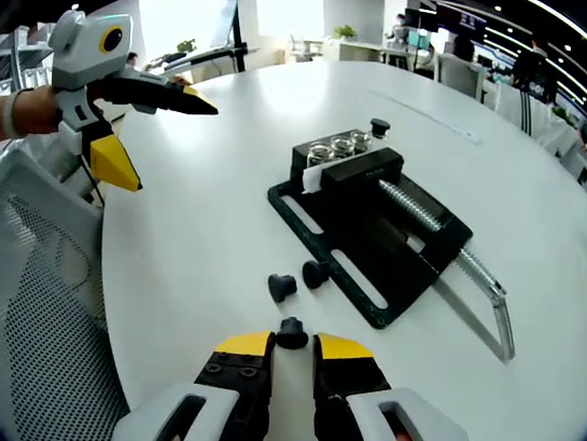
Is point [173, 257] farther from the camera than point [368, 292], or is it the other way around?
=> Point [173, 257]
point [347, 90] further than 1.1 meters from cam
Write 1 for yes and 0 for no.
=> 0
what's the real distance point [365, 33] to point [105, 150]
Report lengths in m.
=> 4.400 meters
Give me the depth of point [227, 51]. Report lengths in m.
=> 0.691 meters
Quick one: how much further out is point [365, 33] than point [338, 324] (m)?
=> 2.701 meters
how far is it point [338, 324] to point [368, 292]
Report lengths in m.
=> 0.030 meters
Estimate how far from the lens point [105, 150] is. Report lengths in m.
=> 0.107 meters
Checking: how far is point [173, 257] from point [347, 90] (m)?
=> 0.508 meters
